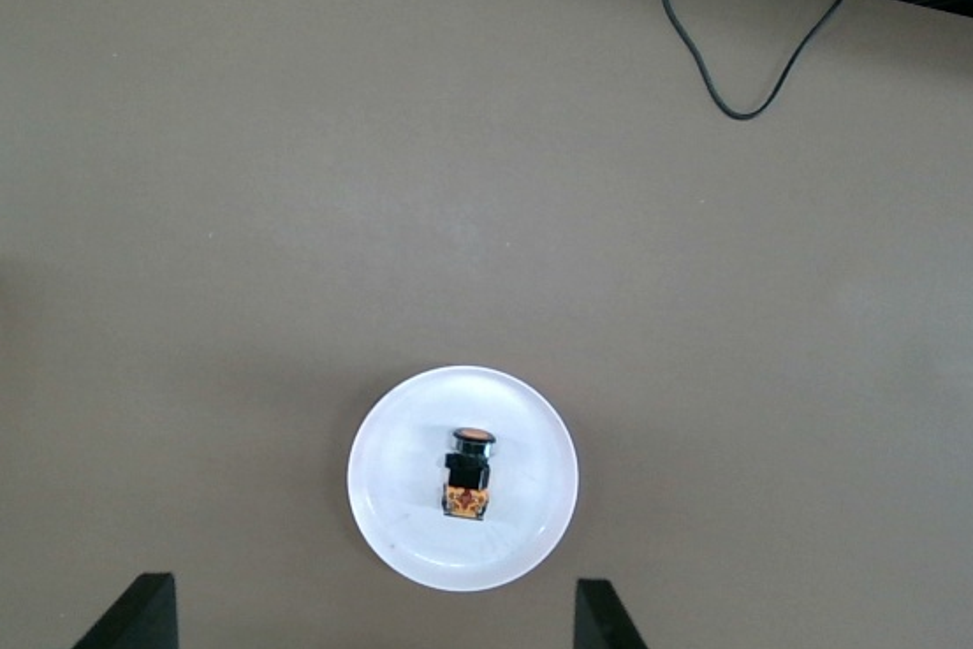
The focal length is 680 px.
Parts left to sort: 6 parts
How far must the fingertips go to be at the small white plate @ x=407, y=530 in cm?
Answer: 41.0
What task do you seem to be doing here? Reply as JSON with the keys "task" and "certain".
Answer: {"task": "picking up the small black and orange part from the white plate, or having just placed it there", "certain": false}
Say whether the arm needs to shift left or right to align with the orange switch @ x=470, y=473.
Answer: right
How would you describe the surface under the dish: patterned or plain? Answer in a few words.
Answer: Plain, with a few tiny specks
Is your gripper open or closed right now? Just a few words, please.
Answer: Open, jaws wide apart
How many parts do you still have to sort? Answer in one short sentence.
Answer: I still have 6 parts to sort.
